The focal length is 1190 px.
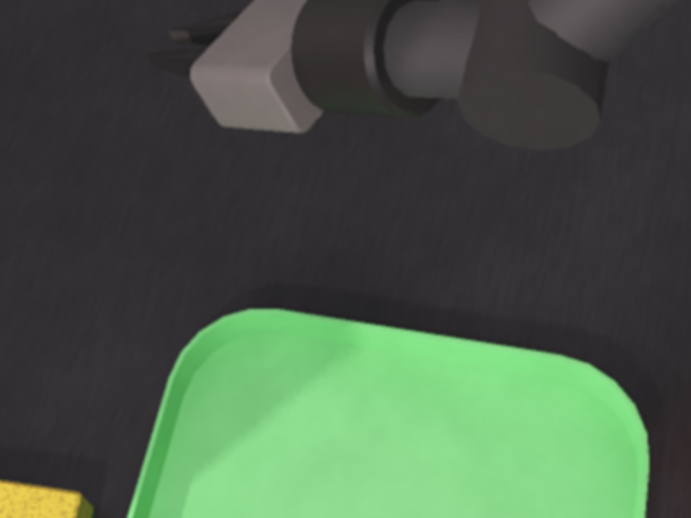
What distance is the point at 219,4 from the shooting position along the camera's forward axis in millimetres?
883

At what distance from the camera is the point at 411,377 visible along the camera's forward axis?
0.734 metres

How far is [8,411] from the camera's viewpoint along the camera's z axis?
75.2 centimetres

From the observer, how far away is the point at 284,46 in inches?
22.66

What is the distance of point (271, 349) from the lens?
751 mm

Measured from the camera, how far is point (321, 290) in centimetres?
76.9

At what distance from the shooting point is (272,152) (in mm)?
819

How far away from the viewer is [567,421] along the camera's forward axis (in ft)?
2.339

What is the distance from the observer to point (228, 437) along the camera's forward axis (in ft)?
2.387

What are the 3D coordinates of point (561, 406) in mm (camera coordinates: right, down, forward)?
(127, 87, 717)
